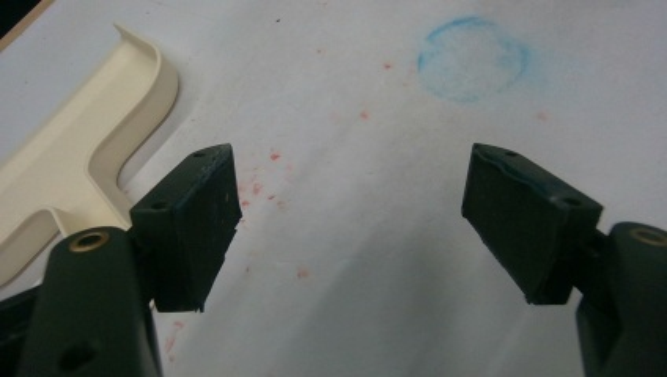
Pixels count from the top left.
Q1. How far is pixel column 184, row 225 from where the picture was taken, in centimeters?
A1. roughly 7.4 centimeters

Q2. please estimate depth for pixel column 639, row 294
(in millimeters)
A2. roughly 55 millimeters

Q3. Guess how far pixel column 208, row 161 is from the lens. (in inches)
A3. roughly 3.7 inches

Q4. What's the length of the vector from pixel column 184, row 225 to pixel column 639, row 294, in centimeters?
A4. roughly 8.5 centimeters

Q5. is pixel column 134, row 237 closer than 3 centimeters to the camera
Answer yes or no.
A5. no

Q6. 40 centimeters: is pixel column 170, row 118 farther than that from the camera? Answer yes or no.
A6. no

